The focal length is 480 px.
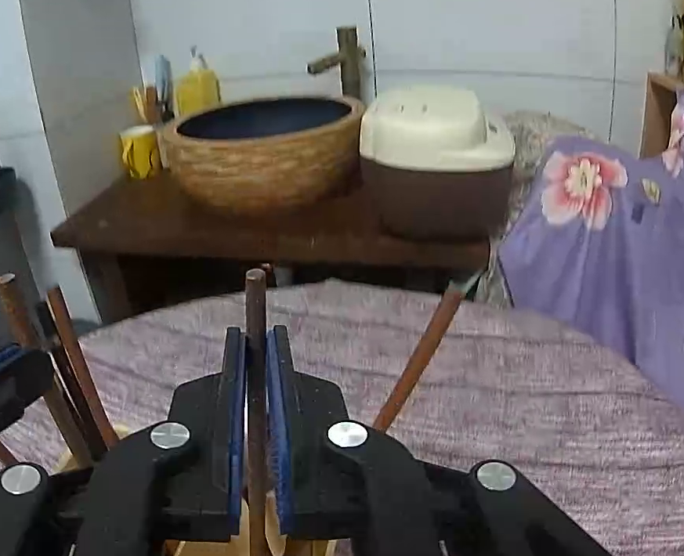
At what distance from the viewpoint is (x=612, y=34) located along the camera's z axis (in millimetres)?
898

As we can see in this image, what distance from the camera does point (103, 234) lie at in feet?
2.59

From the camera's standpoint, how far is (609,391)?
0.42 meters

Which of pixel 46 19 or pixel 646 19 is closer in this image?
pixel 46 19

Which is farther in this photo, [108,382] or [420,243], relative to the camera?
[420,243]

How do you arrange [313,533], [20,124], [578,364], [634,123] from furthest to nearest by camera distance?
[634,123], [20,124], [578,364], [313,533]

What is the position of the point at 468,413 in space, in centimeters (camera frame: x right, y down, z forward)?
(12.1, 12.7, 42.9)

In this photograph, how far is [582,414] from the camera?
1.331ft

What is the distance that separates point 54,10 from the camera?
2.359 feet

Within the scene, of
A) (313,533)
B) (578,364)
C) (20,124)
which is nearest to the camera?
(313,533)

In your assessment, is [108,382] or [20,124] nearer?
[108,382]

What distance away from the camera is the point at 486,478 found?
0.07 metres

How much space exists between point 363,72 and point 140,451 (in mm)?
1077

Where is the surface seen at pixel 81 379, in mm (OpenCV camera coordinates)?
(-131, 56, 220)

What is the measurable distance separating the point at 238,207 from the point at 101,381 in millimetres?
406

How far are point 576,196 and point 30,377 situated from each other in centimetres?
70.0

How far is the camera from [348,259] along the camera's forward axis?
736 millimetres

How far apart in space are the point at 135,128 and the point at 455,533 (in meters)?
1.14

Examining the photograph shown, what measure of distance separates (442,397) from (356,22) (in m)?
0.86

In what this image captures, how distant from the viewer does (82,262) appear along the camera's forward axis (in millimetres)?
916

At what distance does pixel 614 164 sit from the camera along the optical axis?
63.7 cm

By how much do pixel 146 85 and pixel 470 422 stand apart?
108.8cm

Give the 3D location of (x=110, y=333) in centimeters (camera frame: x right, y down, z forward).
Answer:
(-27.9, 7.4, 54.1)
